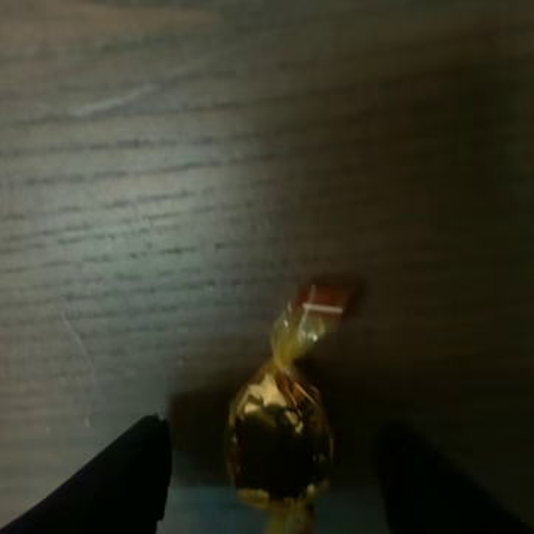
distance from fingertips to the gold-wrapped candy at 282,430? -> 0.4 in.
